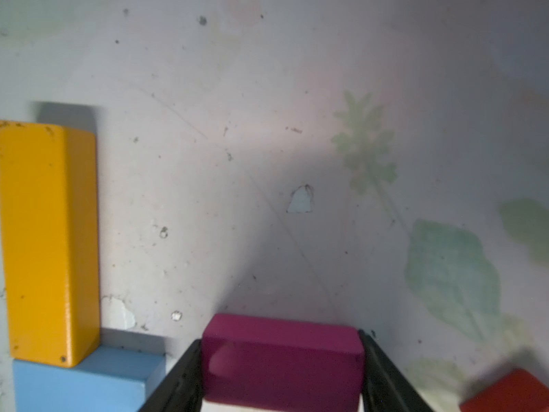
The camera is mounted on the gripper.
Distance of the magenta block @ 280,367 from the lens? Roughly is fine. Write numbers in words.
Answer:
Eighty-two millimetres
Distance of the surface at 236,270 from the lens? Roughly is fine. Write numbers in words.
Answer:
Ninety-seven millimetres
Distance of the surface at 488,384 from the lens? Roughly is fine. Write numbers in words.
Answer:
Ninety-two millimetres
